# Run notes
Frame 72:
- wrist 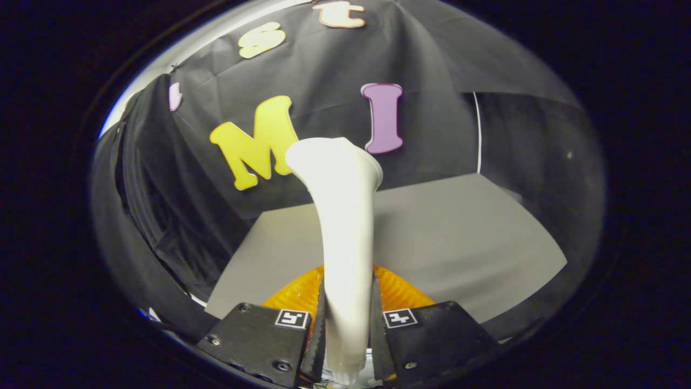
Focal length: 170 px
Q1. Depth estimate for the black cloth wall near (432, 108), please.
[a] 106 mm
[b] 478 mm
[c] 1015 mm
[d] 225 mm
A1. [b] 478 mm

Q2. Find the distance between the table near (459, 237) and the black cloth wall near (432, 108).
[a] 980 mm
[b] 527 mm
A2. [b] 527 mm

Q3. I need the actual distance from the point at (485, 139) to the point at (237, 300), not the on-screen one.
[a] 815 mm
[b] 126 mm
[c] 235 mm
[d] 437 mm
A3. [a] 815 mm

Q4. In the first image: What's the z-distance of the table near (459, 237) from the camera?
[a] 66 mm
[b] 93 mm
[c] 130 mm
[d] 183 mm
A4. [d] 183 mm

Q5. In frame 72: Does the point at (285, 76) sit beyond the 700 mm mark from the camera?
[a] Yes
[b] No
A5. [b] No

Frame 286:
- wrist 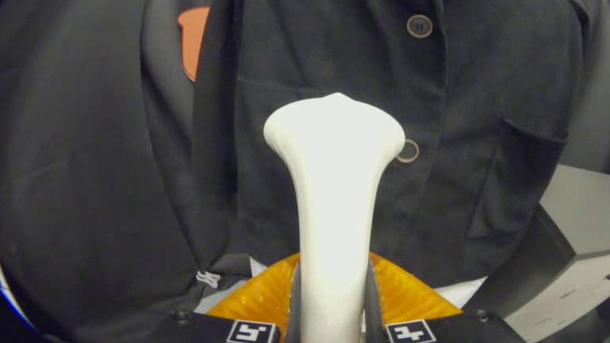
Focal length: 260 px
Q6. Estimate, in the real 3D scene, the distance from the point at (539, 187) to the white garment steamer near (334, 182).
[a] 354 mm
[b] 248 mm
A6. [b] 248 mm

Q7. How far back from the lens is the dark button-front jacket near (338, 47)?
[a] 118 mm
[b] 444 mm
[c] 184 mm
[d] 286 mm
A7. [c] 184 mm

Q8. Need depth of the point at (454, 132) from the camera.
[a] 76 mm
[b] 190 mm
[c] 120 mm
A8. [b] 190 mm

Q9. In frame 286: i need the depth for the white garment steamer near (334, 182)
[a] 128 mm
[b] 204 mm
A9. [a] 128 mm

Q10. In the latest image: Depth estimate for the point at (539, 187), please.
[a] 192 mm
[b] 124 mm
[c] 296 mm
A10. [a] 192 mm

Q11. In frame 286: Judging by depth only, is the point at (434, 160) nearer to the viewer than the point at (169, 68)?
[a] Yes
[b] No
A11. [a] Yes

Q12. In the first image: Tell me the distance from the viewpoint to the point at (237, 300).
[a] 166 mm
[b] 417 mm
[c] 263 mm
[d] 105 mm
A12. [a] 166 mm

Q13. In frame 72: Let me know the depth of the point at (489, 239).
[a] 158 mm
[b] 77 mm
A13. [a] 158 mm

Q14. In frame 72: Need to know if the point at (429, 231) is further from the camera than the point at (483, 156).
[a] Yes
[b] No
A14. [b] No

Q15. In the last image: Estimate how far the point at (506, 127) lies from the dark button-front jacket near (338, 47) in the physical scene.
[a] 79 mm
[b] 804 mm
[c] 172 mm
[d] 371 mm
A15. [c] 172 mm

